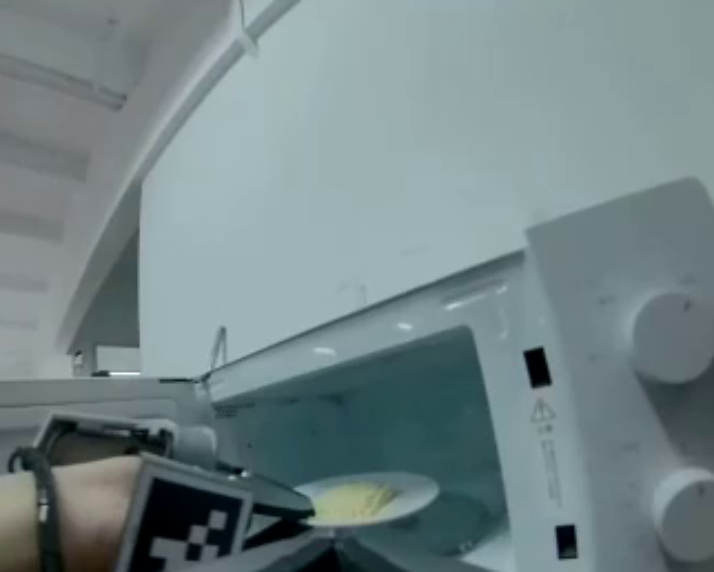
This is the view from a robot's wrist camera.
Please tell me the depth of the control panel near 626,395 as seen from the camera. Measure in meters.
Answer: 0.124 m
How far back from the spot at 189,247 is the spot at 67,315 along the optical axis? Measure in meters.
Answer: 1.587 m
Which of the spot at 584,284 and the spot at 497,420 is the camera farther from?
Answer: the spot at 497,420
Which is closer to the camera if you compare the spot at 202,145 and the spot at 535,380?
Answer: the spot at 535,380
